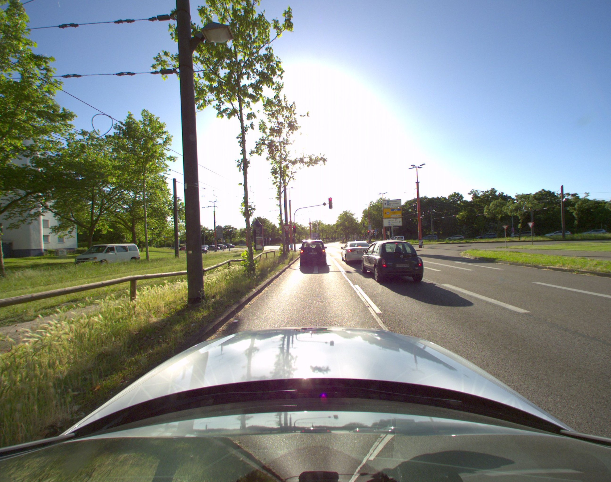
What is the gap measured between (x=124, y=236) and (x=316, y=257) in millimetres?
43961

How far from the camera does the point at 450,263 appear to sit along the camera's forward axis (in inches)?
521

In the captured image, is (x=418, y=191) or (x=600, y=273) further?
(x=418, y=191)

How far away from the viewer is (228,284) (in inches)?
277

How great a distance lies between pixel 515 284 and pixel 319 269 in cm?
787

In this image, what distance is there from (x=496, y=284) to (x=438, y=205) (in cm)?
6812

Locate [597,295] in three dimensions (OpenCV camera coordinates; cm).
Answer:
(726, 138, 576)

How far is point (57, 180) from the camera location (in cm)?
2155

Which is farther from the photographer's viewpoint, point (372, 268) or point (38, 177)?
point (38, 177)

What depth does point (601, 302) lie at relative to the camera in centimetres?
516

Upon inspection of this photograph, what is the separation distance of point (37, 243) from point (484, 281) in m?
56.3

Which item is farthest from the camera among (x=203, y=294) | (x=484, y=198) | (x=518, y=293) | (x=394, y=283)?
(x=484, y=198)

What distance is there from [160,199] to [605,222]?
92.4 metres

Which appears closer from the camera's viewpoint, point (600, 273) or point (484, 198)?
point (600, 273)

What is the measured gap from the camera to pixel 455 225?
229 ft

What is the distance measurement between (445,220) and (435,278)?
66.6 m

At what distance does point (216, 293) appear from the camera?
19.9 ft

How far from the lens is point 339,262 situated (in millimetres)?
15948

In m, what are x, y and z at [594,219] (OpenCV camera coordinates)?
(69.61, -4.78, 55.97)

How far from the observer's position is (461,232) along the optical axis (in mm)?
67020

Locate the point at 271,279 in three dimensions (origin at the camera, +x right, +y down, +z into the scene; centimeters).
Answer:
(-145, 147, 866)

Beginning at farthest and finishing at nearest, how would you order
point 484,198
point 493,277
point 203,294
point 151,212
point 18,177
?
point 484,198 > point 151,212 > point 18,177 > point 493,277 > point 203,294

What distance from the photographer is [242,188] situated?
960 centimetres
